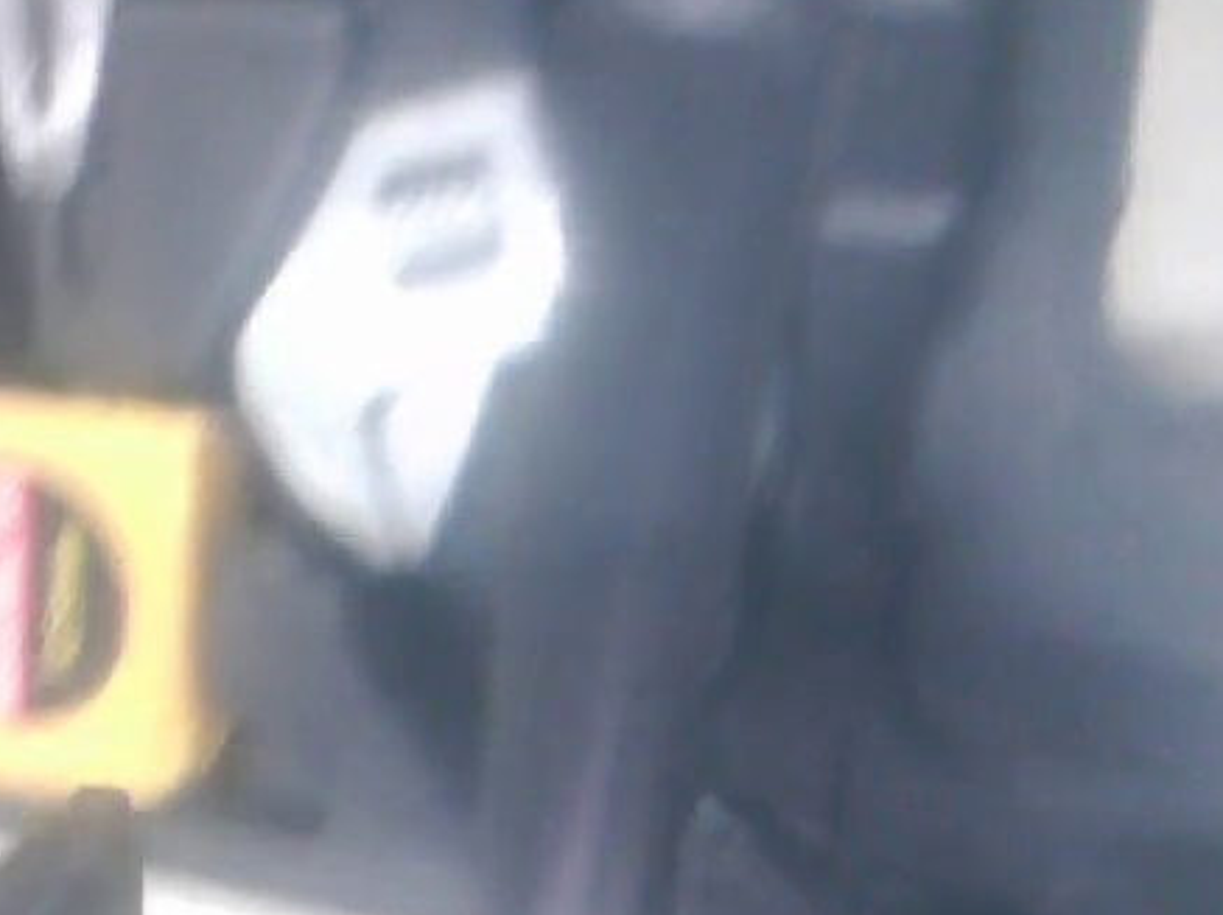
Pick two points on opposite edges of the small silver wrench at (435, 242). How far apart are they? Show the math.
Actual size ≈ 3.3 cm
Opposite edges: (320, 197), (562, 292)
Size in pixels = √((562 - 320)² + (292 - 197)²) = 260 px
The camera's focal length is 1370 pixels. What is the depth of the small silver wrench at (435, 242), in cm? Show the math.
Depth = focal length · actual size / size in pixels = 1370 · 3.3 / 260 = 17.4 cm
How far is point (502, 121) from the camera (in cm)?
16.2
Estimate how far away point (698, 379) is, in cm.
16.0
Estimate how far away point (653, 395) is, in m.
0.162
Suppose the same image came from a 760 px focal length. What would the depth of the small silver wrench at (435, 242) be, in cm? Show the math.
Depth = focal length · actual size / size in pixels = 760 · 3.3 / 260 = 9.6 cm
